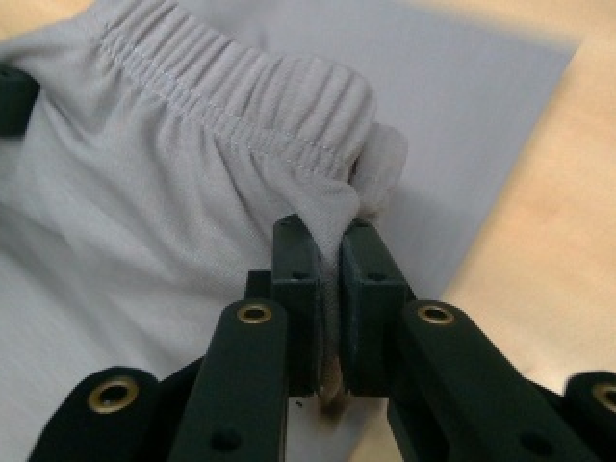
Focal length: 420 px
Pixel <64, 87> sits 11 centimeters from the camera.
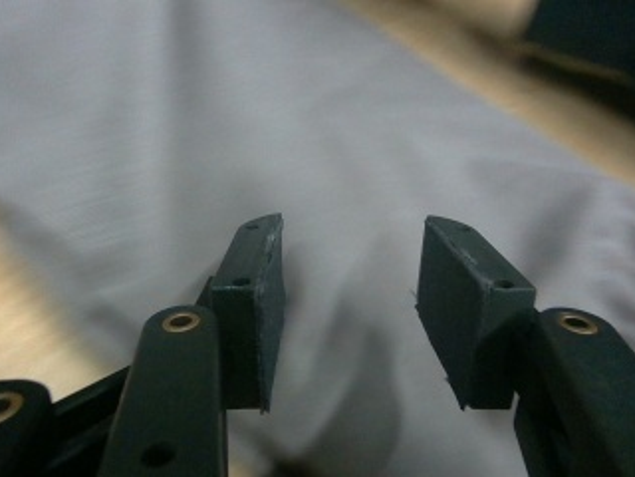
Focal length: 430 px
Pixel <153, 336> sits 7 centimeters from the camera.
